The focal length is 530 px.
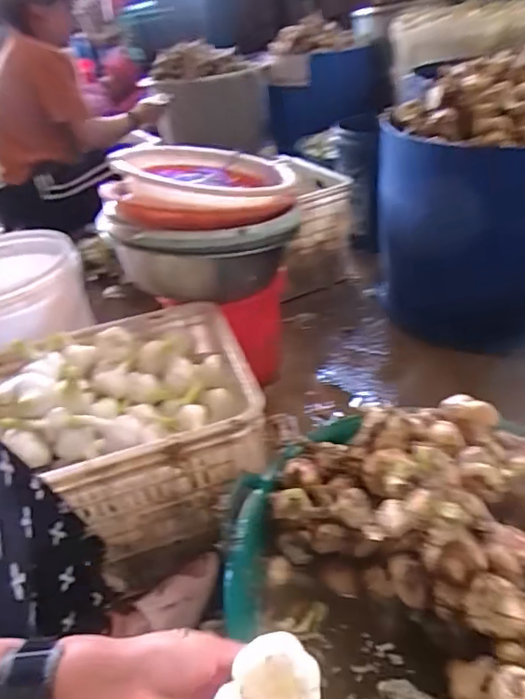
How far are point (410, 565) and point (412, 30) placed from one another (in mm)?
2404

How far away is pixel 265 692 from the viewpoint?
0.340 meters

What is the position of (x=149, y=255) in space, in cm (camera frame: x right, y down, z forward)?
(-21.2, -17.7, 98.4)

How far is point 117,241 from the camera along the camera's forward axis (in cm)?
97.3

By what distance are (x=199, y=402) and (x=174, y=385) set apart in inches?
2.17

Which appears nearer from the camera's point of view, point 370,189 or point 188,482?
point 188,482

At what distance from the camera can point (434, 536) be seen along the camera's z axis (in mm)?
525

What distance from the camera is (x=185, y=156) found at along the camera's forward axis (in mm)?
1216

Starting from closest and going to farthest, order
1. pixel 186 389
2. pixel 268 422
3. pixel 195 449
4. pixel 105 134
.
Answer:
pixel 195 449 < pixel 186 389 < pixel 268 422 < pixel 105 134

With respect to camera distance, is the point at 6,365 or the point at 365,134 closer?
the point at 6,365

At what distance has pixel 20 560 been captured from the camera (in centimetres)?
48.5

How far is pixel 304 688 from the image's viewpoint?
1.135 feet

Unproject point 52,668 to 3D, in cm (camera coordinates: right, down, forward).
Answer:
(-13.1, 19.9, 32.8)

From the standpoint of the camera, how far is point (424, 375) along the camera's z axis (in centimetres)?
122.0

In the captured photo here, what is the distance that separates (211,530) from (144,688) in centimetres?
47.2

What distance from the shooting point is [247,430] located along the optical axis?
28.34 inches

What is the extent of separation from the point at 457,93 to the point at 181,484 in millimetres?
975

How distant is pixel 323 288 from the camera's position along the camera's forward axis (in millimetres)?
1590

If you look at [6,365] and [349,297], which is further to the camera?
[349,297]

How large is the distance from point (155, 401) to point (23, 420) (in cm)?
20.1

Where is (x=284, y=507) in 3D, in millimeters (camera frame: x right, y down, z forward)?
(28, 205, 681)

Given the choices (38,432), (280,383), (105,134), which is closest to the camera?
(38,432)

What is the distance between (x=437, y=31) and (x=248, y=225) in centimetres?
198.2
